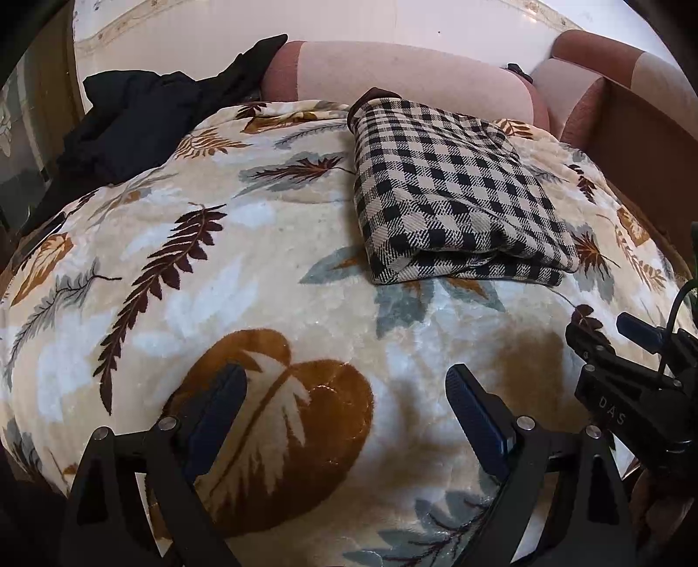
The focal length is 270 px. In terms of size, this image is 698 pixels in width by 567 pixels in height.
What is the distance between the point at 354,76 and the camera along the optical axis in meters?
0.48

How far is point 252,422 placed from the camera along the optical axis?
5.01 inches

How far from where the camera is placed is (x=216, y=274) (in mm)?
197

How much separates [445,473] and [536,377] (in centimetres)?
9.4

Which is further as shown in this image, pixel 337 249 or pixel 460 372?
pixel 337 249

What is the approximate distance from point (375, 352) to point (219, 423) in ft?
0.34

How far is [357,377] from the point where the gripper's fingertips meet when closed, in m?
0.03

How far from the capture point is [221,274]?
0.649 ft

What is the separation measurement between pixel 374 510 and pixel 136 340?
0.631 ft

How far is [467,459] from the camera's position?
0.12 m

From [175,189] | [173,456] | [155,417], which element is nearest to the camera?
[173,456]

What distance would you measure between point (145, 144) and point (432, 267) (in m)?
0.51

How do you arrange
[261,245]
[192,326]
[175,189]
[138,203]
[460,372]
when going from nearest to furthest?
[460,372] → [192,326] → [261,245] → [138,203] → [175,189]

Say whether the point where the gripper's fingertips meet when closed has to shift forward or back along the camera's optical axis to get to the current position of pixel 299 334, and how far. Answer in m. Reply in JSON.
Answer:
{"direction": "forward", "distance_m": 0.036}

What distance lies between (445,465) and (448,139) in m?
0.30

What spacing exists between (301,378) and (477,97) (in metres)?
0.75

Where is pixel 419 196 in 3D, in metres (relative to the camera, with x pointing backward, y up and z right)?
(-0.193, 0.073, 0.056)

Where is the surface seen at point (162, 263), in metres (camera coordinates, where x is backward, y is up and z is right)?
(-0.201, 0.026, -0.167)

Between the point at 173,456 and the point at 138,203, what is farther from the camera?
the point at 138,203

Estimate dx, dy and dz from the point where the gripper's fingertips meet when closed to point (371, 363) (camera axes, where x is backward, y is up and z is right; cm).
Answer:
(-2.5, -0.8, 1.5)

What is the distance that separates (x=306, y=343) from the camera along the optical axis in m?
0.16

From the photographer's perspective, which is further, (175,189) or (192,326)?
(175,189)

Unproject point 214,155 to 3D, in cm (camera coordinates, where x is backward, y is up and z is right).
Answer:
(-35.6, 22.1, -21.3)

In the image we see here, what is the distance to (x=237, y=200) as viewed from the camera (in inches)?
10.55

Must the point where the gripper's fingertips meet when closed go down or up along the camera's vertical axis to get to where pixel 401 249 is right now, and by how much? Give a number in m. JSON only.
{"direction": "up", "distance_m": 0.062}

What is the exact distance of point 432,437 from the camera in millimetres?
127

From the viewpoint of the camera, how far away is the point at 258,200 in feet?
0.87
